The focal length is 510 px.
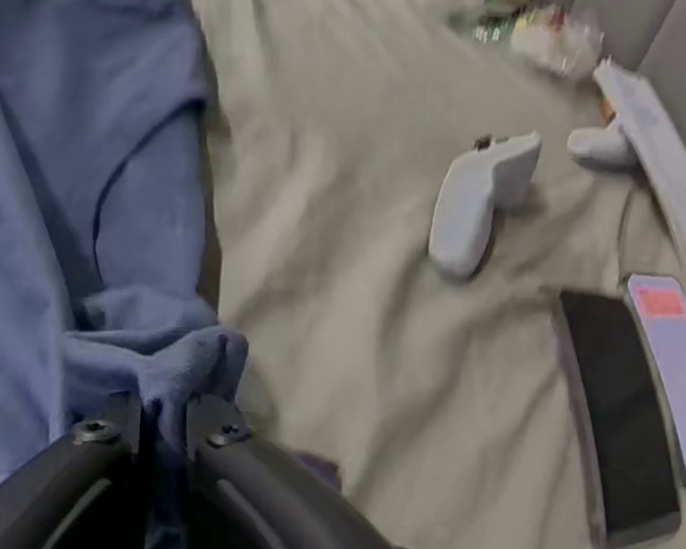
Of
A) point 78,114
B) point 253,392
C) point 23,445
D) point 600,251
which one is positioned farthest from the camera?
point 600,251

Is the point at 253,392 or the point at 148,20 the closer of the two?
the point at 253,392

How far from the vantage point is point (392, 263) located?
282 millimetres

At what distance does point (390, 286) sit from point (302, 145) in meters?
0.11

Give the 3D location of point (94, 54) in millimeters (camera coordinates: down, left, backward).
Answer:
(-147, 160, -284)

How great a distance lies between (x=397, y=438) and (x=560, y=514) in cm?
10.1

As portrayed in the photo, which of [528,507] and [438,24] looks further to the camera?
[438,24]

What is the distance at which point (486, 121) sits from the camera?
0.42m

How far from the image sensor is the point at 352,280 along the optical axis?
265mm

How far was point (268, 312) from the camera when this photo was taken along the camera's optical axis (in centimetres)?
23.4

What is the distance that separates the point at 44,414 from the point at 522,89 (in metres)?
0.51

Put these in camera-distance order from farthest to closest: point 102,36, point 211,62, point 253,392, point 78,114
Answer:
1. point 211,62
2. point 102,36
3. point 78,114
4. point 253,392

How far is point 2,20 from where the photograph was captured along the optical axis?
262 millimetres

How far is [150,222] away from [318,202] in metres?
0.10

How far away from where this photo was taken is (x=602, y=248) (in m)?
0.38

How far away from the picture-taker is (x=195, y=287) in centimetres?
21.9

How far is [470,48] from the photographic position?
51.2 cm

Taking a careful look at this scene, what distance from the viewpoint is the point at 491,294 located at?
29.9 cm

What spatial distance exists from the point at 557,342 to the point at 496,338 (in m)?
0.05

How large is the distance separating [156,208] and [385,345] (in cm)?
13.1

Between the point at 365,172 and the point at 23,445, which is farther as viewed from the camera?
the point at 365,172

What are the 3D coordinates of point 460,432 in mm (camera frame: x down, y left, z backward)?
(74, -59, -236)

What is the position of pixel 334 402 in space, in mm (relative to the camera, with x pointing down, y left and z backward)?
(55, 2, -220)
